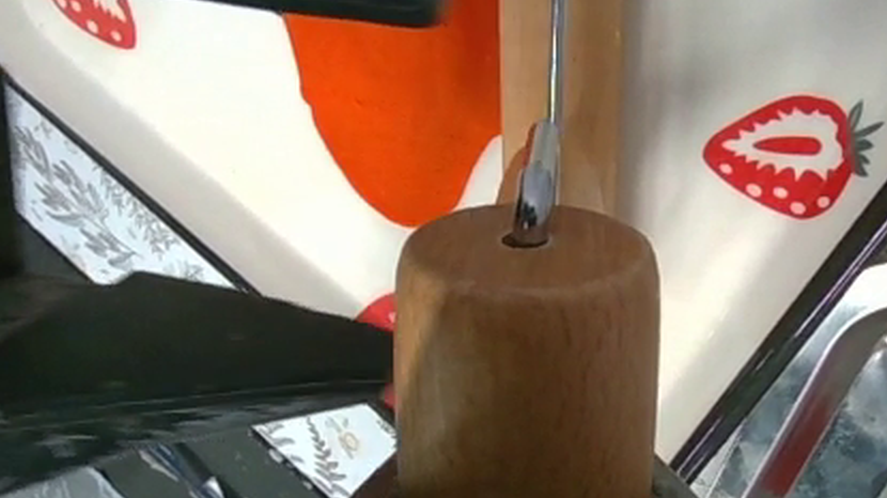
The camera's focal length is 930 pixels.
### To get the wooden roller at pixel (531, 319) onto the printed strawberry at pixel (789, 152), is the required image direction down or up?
up

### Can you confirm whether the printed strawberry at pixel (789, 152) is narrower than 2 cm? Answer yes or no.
No.

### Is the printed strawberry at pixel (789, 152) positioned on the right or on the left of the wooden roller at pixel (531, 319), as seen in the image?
right

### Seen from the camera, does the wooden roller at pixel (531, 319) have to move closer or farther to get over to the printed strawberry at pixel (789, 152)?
farther

